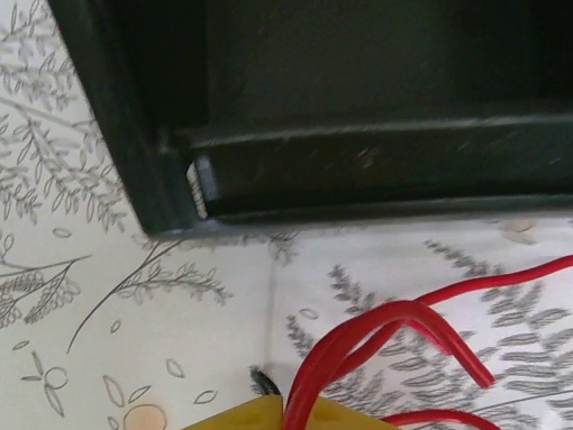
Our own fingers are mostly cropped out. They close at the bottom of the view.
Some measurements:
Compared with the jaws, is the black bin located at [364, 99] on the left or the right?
right
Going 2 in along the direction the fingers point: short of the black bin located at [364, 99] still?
yes
